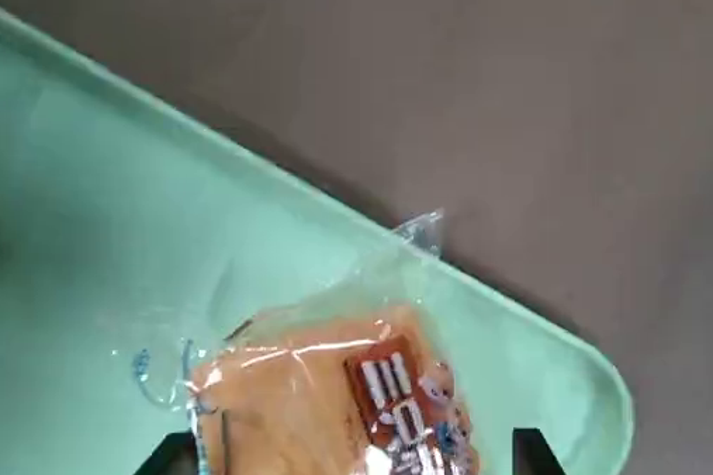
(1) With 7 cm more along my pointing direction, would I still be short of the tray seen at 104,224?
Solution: nope
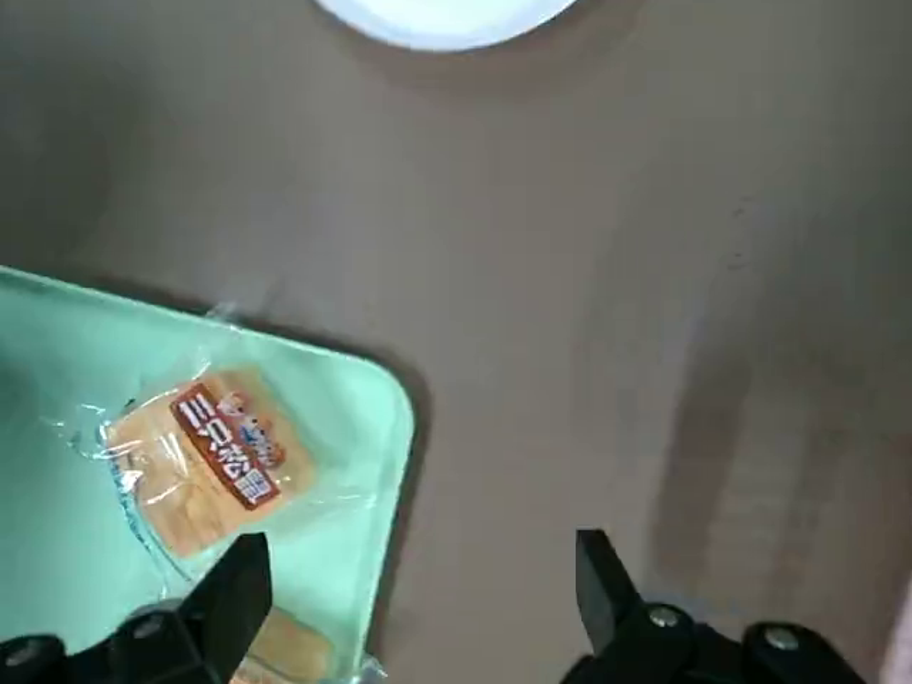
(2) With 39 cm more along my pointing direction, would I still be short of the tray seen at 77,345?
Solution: nope
